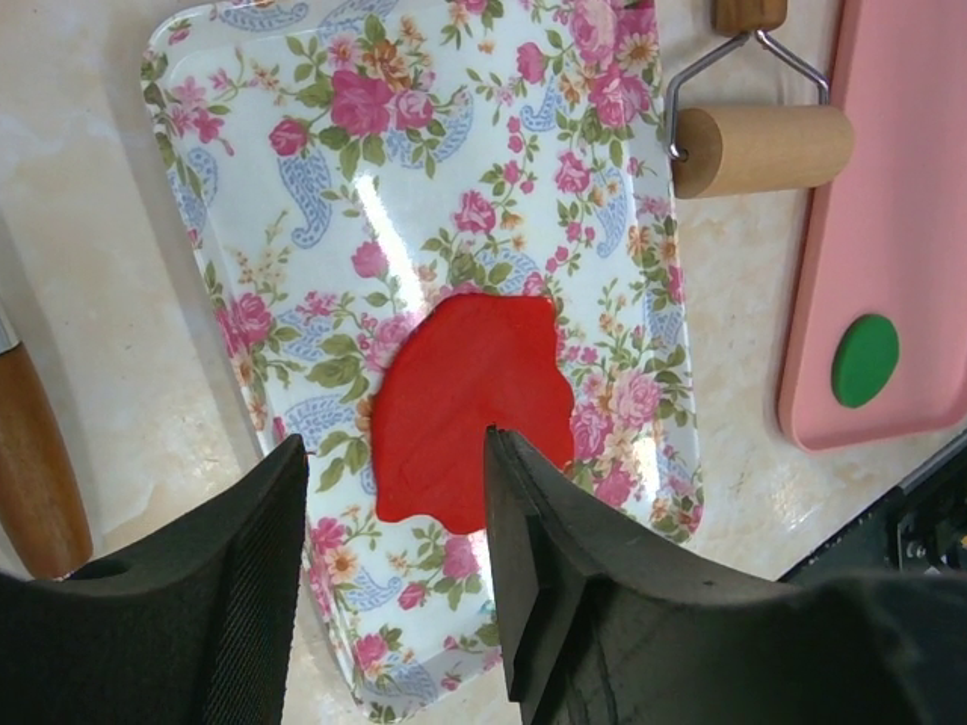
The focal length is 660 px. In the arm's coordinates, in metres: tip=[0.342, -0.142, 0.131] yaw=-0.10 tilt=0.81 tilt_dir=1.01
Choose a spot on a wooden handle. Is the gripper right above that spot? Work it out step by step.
Wooden handle: pixel (0, 407)
Spot straight below the gripper: (279, 369)
Error right in the picture ≈ -0.089 m
Error up in the picture ≈ -0.001 m
Picture right, in the arm's axes = (cos(yaw), sin(yaw)) = (cos(-0.10), sin(-0.10)) = (0.995, -0.100)
Picture up, in the arm's axes = (-sin(yaw), cos(yaw)) = (0.100, 0.995)
Move = error right × picture right + error up × picture up = -0.089 × (0.995, -0.100) + (-0.001) × (0.100, 0.995) = (-0.089, 0.008) m
New position = tip + move = (0.342, -0.142) + (-0.089, 0.008) = (0.253, -0.134) m
Length of the move = √((-0.089)² + 0.008²) = 0.089 m
Lined up (within 0.02 m)? 0.089 ≥ 0.02, so no
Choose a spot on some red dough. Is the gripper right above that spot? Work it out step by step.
Red dough: pixel (472, 376)
Spot straight below the gripper: (279, 369)
Error right in the picture ≈ 0.084 m
Error up in the picture ≈ -0.009 m
Picture right, in the arm's axes = (cos(yaw), sin(yaw)) = (cos(-0.10), sin(-0.10)) = (0.995, -0.100)
Picture up, in the arm's axes = (-sin(yaw), cos(yaw)) = (0.100, 0.995)
Move = error right × picture right + error up × picture up = 0.084 × (0.995, -0.100) + (-0.009) × (0.100, 0.995) = (0.083, -0.017) m
New position = tip + move = (0.342, -0.142) + (0.083, -0.017) = (0.425, -0.159) m
Length of the move = √(0.083² + (-0.017)²) = 0.085 m
Lined up (within 0.02 m)? 0.085 ≥ 0.02, so no
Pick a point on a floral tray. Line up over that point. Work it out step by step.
Floral tray: pixel (410, 144)
Spot straight below the gripper: (279, 369)
Error right in the picture ≈ 0.052 m
Error up in the picture ≈ 0.086 m
Picture right, in the arm's axes = (cos(yaw), sin(yaw)) = (cos(-0.10), sin(-0.10)) = (0.995, -0.100)
Picture up, in the arm's axes = (-sin(yaw), cos(yaw)) = (0.100, 0.995)
Move = error right × picture right + error up × picture up = 0.052 × (0.995, -0.100) + 0.086 × (0.100, 0.995) = (0.060, 0.080) m
New position = tip + move = (0.342, -0.142) + (0.060, 0.080) = (0.402, -0.062) m
Length of the move = √(0.060² + 0.080²) = 0.100 m
Lined up already (within 0.02 m)? 0.100 ≥ 0.02, so no
